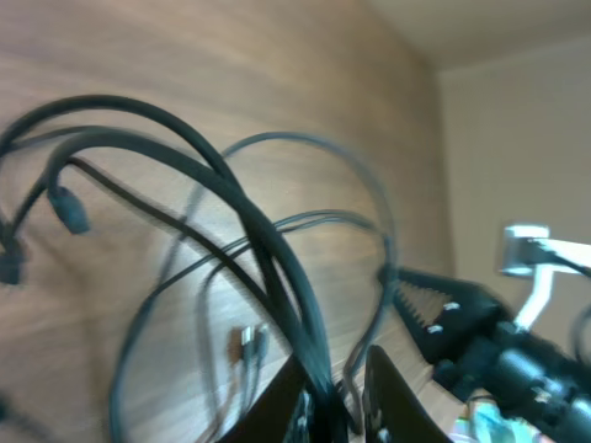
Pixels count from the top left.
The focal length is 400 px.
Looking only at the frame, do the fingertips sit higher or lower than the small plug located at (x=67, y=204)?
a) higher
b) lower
b

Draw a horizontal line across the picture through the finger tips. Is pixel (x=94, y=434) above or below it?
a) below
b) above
a

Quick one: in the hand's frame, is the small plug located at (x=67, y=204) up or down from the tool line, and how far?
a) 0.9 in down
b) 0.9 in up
a

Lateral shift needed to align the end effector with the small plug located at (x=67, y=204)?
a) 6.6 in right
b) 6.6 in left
b

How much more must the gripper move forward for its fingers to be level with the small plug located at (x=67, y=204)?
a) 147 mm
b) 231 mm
a

